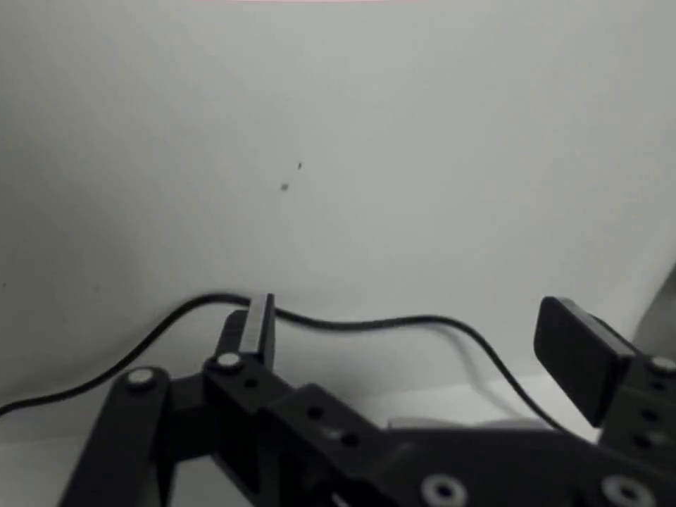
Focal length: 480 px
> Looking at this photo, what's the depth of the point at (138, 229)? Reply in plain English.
Along the camera's viewing axis, the point at (138, 229) is 321mm out.
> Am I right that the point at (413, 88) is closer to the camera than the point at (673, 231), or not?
Yes
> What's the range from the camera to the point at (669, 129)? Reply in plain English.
Looking through the camera, the point at (669, 129) is about 365mm away.
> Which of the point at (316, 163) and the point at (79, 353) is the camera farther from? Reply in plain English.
Depth comparison of the point at (316, 163) and the point at (79, 353): the farther is the point at (79, 353).
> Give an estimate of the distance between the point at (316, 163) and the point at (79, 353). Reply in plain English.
From the point at (316, 163) to the point at (79, 353) it is 246mm.
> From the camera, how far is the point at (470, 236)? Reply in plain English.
The distance between the lens and the point at (470, 236) is 390mm.
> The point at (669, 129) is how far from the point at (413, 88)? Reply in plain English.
As the crow flies, the point at (413, 88) to the point at (669, 129) is 202mm.
